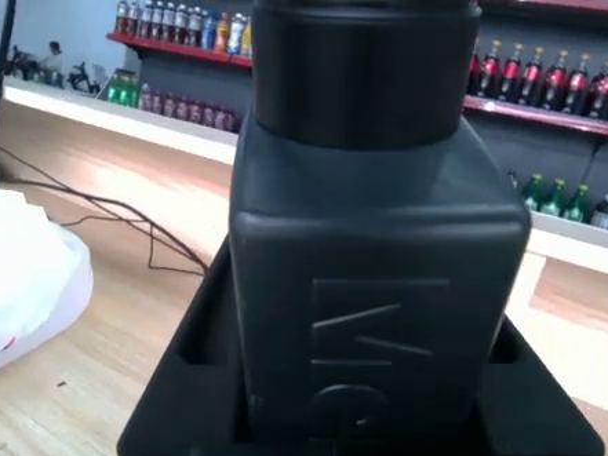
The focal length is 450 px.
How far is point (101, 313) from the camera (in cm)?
41.7
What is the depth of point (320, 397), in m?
0.072
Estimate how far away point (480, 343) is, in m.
0.066
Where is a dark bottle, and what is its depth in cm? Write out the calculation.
Location: (576, 83)
Edge pixels: (572, 113), (584, 55)
Span in pixels = √((584 − 572)² + (113 − 55)²) = 59 px
Physical span ≈ 19.4 cm
Depth = focal length × physical span ÷ span in pixels = 450 × 19.4 ÷ 59 = 148.0 cm
